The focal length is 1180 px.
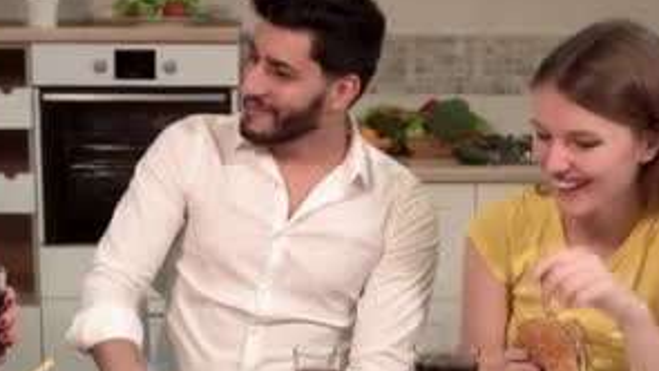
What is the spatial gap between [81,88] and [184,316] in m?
1.51

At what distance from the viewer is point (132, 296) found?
206 cm

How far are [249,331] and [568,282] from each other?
2.66 ft

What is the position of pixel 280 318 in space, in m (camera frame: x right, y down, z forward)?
(-0.09, 0.24, 2.12)

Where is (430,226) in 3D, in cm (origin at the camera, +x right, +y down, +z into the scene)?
(18, 7, 213)

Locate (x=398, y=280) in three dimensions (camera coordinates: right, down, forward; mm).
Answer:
(121, 166, 2068)

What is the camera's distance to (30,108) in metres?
3.52

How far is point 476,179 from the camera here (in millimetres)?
3539

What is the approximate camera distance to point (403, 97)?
163 inches

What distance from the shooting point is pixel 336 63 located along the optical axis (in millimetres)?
2117

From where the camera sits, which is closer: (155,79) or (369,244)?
(369,244)

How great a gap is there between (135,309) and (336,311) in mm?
374

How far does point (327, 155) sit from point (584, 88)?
1.94 feet

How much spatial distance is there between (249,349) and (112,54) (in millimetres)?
1605

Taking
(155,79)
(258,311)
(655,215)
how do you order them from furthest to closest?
(155,79) > (258,311) > (655,215)

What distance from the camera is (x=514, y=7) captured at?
4.10 metres

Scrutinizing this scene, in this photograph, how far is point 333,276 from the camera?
2.12 meters

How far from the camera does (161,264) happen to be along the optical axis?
86.3 inches

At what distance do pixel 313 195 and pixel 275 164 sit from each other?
0.10 meters

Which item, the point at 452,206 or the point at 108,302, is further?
the point at 452,206

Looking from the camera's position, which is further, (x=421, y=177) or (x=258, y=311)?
(x=421, y=177)

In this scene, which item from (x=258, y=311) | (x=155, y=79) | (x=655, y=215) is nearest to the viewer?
(x=655, y=215)

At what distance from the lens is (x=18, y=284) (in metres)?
3.79
